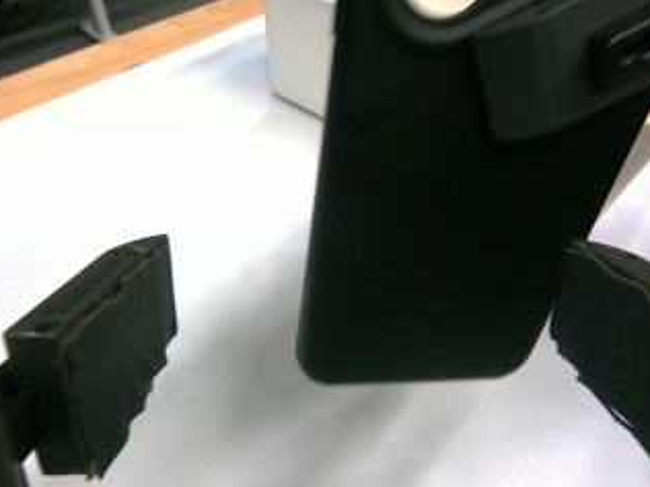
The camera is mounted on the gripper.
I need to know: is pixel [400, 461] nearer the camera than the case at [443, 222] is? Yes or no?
No

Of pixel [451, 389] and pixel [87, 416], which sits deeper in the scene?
Pixel [451, 389]

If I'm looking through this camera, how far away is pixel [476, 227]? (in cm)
About 10.9 centimeters

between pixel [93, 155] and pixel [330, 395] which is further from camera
Pixel [93, 155]

